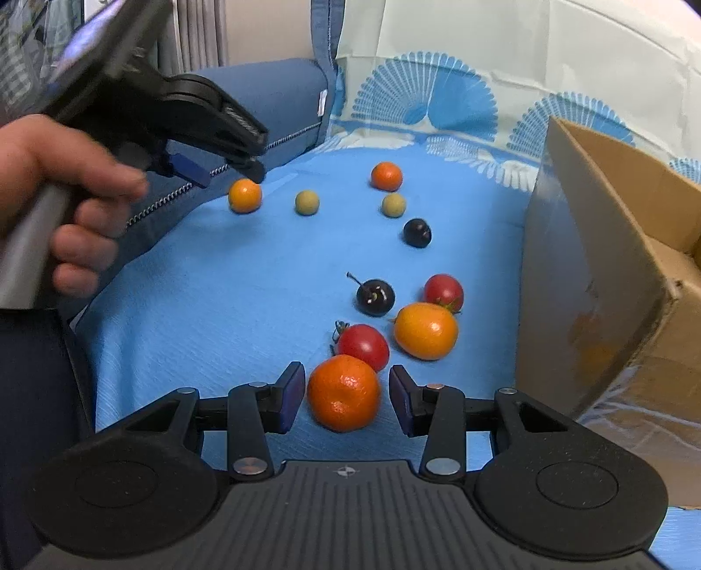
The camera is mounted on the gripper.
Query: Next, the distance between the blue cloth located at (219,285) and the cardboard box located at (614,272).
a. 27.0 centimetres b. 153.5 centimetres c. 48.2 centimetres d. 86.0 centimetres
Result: a
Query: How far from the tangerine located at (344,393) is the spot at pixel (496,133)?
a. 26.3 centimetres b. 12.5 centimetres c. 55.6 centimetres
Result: c
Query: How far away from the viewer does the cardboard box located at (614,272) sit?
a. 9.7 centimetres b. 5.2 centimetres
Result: a
